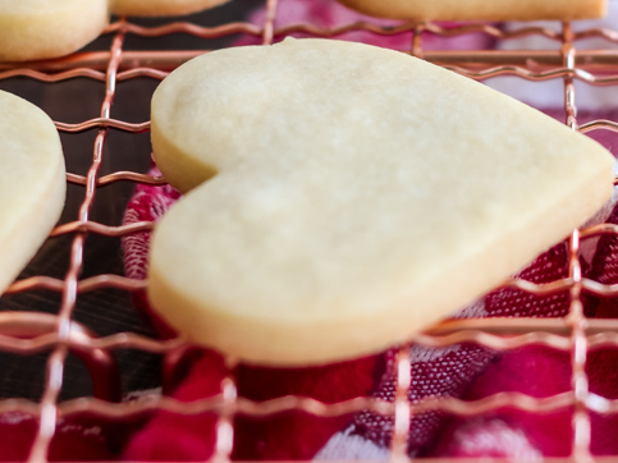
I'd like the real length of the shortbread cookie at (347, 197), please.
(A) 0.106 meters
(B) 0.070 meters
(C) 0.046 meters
B

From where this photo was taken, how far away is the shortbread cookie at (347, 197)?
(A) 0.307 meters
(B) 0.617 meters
A

